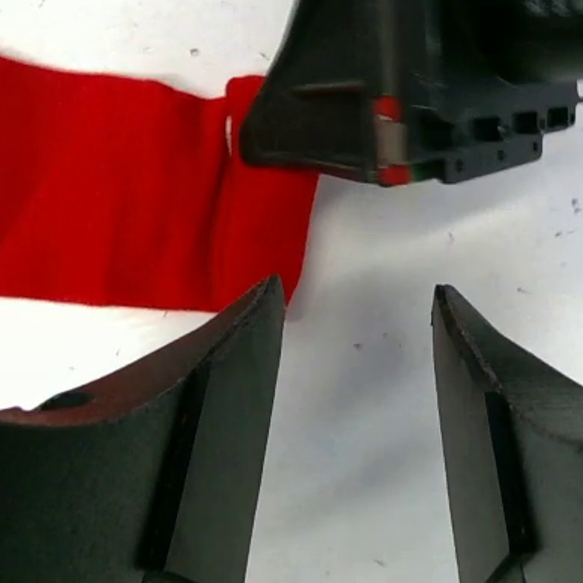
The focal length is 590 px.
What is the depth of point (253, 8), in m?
0.226
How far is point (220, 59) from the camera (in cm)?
22.0
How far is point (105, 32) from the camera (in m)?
0.209
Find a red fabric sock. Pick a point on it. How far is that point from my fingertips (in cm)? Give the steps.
Where the fingertips would meet: at (357, 296), depth: about 14.9 cm
Red fabric sock: at (57, 185), depth: about 19.7 cm
Forward = object depth - fingertip depth = 19.7 - 14.9 = 4.8 cm
Right of the fingertips: about -10.3 cm
Down from the fingertips: about -3.1 cm
Straight-line distance = sqrt(forward^2 + right^2 + down^2) = sqrt(4.8^2 + (-10.3)^2 + (-3.1)^2) = 11.8 cm
